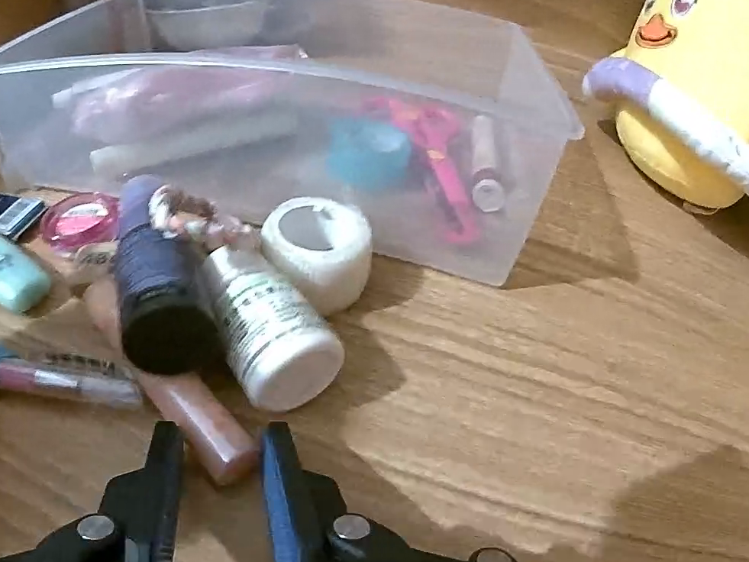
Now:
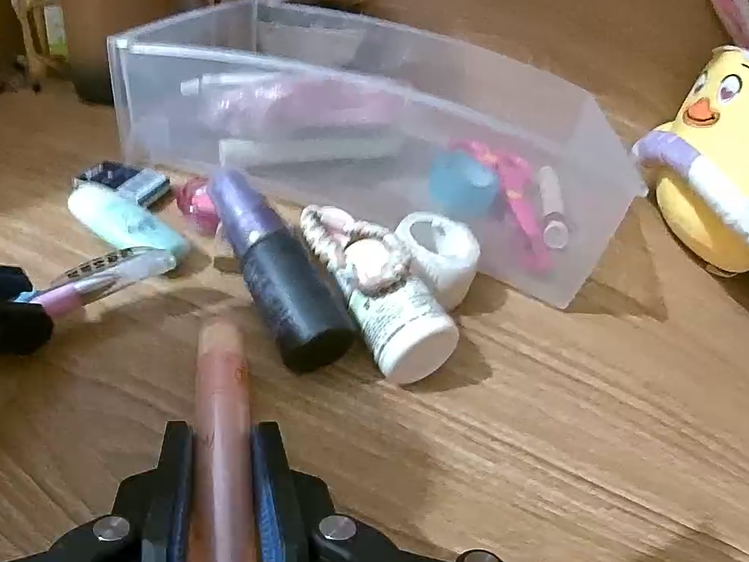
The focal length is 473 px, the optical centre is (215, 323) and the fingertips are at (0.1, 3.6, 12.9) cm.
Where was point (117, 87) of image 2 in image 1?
out of view
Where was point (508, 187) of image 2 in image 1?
[428, 147]
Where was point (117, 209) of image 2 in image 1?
out of view
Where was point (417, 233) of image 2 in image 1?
[291, 224]
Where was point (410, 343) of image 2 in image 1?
[277, 367]
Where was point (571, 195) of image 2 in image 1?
[507, 146]
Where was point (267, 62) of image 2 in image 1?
[126, 59]
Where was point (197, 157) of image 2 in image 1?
[78, 172]
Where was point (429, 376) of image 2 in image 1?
[310, 402]
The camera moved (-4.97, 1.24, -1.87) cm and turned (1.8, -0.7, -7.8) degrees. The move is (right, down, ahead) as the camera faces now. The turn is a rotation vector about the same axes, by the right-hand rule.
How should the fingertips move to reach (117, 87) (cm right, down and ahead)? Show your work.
In image 1: out of view, so can't triangulate
Estimated depth ≈ 22.7 cm
Right of the camera ≈ -5.3 cm
Down from the camera ≈ -12.6 cm
Offset = (right, down, depth) - fingertips = (-5.3, -12.6, 22.7) - (0.1, 3.6, 12.9) = (-5.4, -16.2, 9.8) cm
Is that point where the fingertips would close? no
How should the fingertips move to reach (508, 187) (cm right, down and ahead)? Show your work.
In image 1: (428, 147)
Lens distortion: too large to triangulate
Estimated depth ≈ 16.0 cm
Right of the camera ≈ 11.9 cm
Down from the camera ≈ -5.5 cm
Offset = (right, down, depth) - fingertips = (11.9, -5.5, 16.0) - (0.1, 3.6, 12.9) = (11.8, -9.1, 3.1) cm
Is that point where the fingertips would close? no
